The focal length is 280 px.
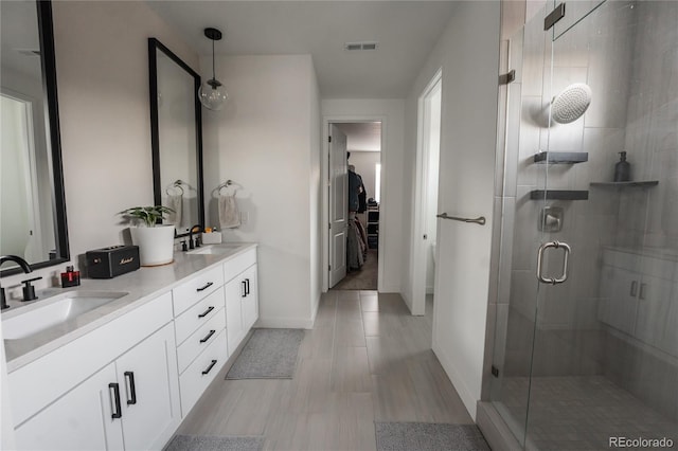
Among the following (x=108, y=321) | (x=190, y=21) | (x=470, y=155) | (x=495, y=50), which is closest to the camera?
(x=108, y=321)

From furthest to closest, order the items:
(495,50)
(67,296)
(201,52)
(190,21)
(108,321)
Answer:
(201,52)
(190,21)
(495,50)
(67,296)
(108,321)

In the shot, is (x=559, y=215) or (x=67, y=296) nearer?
(x=67, y=296)

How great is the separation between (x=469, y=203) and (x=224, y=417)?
6.49 ft

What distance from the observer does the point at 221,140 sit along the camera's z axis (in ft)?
8.80

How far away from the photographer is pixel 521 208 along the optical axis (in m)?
1.50

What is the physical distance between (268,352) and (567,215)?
229 centimetres

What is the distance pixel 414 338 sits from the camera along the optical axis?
2648mm

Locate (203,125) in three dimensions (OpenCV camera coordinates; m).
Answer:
(-1.27, -0.94, 2.66)

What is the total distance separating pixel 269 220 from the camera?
2740mm

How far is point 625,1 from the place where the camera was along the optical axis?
56.1 inches

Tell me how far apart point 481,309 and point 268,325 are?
6.54ft

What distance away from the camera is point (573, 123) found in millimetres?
1459

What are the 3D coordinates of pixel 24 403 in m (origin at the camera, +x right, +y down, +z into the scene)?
(-0.85, 0.48, 0.76)

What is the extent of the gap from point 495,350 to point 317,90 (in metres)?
2.97

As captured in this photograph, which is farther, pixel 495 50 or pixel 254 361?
pixel 254 361

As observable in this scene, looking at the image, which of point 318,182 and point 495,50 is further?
point 318,182

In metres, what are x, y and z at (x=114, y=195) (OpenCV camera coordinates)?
(-1.33, -0.18, 1.69)

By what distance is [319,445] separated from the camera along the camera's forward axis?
1486mm

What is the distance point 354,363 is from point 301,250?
111 centimetres

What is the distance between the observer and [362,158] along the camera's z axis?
755cm

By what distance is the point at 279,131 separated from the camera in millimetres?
2656

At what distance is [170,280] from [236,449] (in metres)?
0.93
